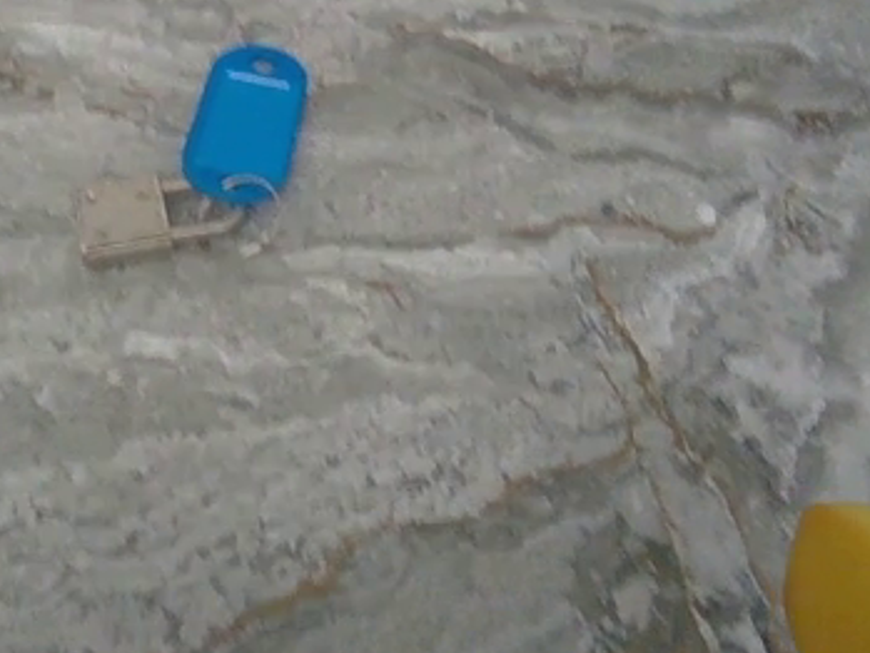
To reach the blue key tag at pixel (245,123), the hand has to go left.
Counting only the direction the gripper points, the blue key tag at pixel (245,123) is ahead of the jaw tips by 5 in.
